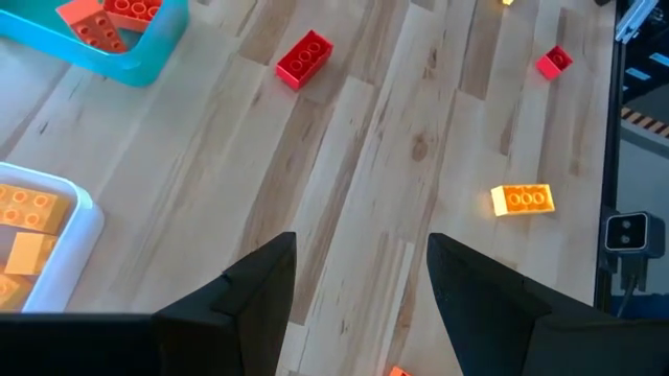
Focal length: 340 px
Input: Which way across the photo must the orange brick at (33, 209) be dragged so that it reaches the small yellow studded plastic brick at (526, 198)? Answer right or left.
Output: Right.
Input: Is the width of the small yellow studded plastic brick at (526, 198) larger than 20 mm? True or false?
Output: True.
